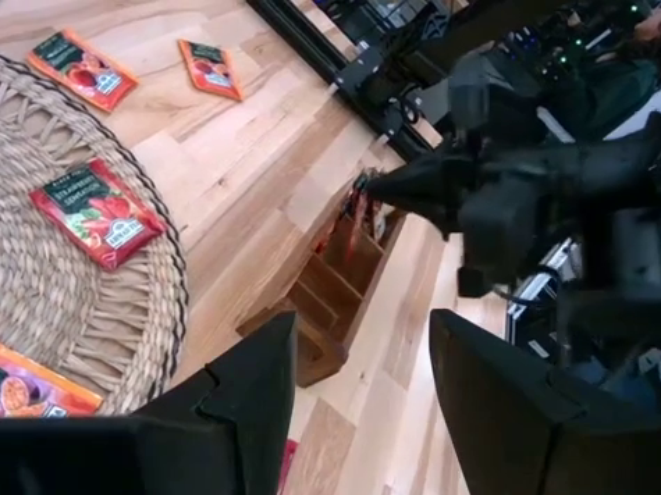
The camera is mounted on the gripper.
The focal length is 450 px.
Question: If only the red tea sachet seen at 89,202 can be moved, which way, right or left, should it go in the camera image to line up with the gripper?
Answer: right

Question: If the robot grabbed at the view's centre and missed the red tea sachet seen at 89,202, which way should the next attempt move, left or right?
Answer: left

